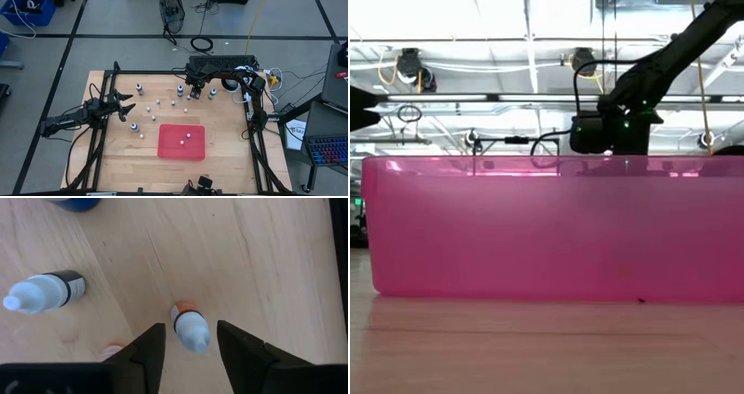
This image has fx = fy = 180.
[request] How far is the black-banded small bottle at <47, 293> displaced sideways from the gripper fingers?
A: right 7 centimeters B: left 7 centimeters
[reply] B
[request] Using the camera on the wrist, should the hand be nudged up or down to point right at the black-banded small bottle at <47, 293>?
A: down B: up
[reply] B
